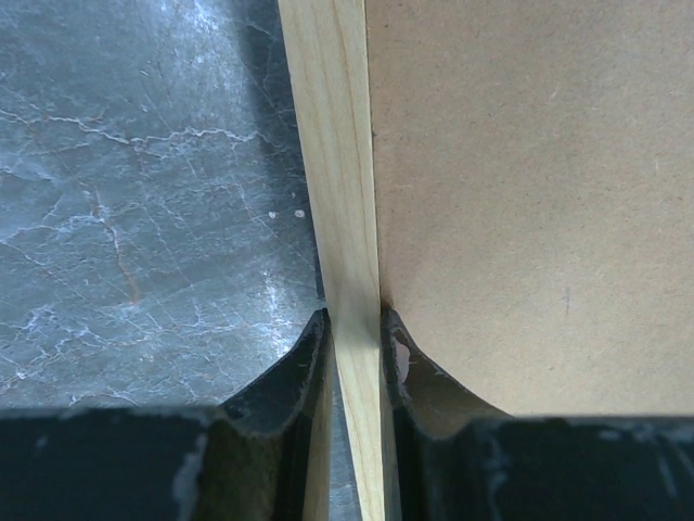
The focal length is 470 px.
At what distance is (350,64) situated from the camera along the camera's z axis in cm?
9.6

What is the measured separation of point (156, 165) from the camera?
117 millimetres

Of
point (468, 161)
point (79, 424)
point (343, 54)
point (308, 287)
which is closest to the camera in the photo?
point (79, 424)

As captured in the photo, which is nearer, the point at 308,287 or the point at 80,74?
the point at 80,74

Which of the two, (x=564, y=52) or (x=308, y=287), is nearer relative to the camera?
(x=564, y=52)

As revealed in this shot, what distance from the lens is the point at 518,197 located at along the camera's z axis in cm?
12.4

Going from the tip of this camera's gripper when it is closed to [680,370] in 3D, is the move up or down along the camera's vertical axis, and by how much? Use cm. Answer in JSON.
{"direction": "down", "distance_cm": 2.6}

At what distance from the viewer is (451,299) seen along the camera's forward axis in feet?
0.490

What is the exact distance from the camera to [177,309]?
0.152 m

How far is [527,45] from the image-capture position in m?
0.098

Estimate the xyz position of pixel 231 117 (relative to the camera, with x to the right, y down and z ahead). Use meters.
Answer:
(-0.027, -0.033, 0.110)

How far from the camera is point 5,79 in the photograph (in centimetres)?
10.2

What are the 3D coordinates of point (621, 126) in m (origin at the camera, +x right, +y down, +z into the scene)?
(0.067, -0.033, 0.111)

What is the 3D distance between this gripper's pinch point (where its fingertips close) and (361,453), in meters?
0.080

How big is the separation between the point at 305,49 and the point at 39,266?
100 mm

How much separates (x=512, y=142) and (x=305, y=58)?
0.054 meters

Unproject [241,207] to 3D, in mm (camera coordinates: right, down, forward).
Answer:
(-28, -14, 127)

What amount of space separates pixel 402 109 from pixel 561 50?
3.6cm

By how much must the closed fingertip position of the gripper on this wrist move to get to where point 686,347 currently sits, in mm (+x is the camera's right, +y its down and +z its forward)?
(128, 15, 25)

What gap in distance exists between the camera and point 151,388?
0.179 m

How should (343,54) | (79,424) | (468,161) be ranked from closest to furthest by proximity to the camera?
(79,424)
(343,54)
(468,161)

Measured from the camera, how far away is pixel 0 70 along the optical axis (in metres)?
0.100

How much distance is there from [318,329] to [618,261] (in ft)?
0.313

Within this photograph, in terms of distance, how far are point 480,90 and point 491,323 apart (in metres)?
0.083

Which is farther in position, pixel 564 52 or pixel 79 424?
pixel 564 52

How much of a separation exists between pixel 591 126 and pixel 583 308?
7.0 cm

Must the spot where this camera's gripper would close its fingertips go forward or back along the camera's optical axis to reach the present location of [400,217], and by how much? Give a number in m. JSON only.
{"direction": "back", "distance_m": 0.022}
